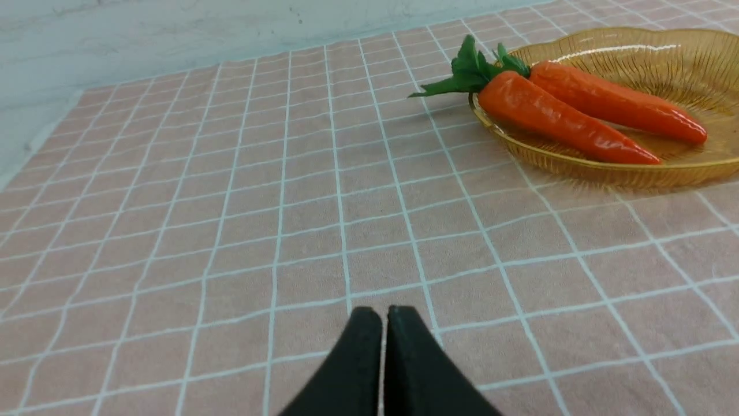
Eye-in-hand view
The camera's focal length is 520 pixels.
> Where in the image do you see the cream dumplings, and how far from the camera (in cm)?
No cream dumplings in view, so I can't say.
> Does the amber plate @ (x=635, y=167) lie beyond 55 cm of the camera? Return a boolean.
false
